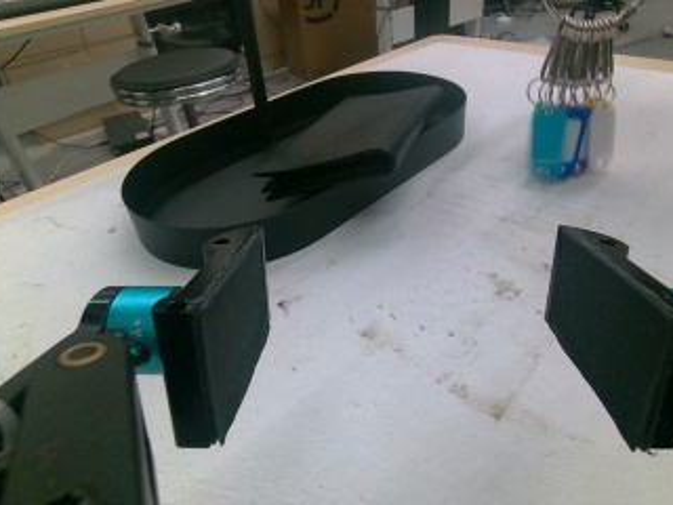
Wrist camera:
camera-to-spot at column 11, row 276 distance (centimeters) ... 29.7
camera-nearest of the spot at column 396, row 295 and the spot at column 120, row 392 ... spot at column 120, row 392
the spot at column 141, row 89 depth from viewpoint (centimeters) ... 105.4
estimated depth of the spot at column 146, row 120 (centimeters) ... 214.5
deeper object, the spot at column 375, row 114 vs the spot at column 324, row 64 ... spot at column 324, row 64
